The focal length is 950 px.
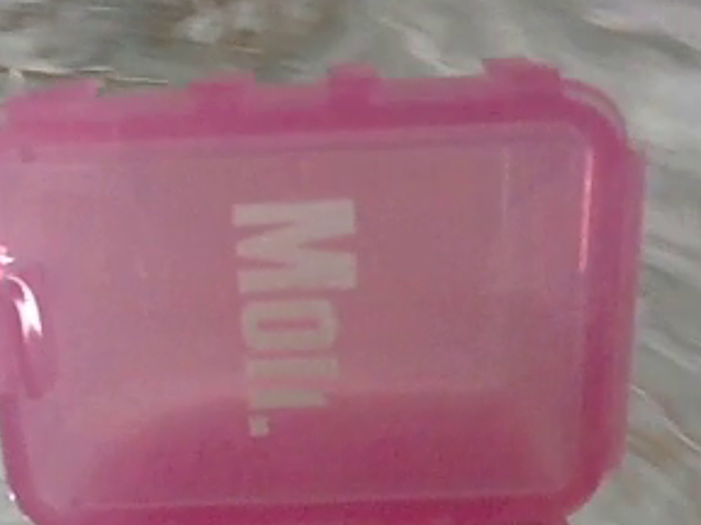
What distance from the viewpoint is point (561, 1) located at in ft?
0.631

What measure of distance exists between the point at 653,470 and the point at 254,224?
0.477 ft

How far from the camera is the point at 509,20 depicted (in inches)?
7.71

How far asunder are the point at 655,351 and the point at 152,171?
0.145 metres

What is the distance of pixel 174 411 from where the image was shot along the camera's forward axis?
6.1cm

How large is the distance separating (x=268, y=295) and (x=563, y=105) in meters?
0.021

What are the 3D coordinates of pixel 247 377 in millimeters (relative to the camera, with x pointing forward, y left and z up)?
(61, 7, -7)

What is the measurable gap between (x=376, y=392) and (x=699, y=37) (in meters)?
0.146

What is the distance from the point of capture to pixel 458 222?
5.7 cm

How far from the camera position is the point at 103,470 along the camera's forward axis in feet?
0.201

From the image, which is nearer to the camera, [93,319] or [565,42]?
[93,319]

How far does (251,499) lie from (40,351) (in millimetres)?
17

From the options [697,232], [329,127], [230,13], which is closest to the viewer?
[329,127]

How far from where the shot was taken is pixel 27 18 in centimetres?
24.0

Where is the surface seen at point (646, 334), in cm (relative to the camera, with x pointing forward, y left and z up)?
(18.3, -5.6, -1.4)

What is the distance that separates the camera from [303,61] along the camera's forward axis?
21.2 centimetres

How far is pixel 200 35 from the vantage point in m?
0.222

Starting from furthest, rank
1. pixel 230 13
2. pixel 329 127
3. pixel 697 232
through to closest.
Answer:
pixel 230 13
pixel 697 232
pixel 329 127

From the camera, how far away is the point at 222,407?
6.1cm

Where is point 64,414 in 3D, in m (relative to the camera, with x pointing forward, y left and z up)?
(0.060, 0.018, -0.010)

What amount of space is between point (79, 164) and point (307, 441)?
0.074 ft

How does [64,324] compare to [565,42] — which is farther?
[565,42]

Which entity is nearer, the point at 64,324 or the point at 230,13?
the point at 64,324
